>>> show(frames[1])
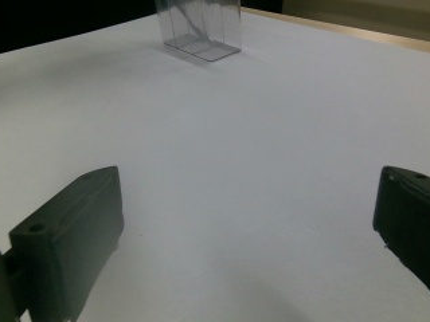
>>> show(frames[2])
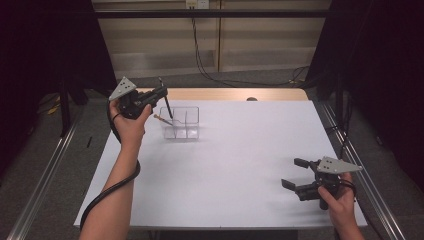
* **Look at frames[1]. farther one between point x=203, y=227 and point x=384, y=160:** Point x=384, y=160.
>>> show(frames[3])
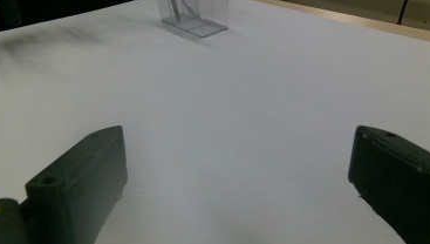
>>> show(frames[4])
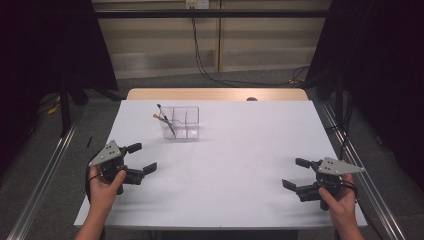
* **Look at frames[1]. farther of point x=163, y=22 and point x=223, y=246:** Point x=163, y=22.
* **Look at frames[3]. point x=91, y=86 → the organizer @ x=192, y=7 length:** 0.182 metres.
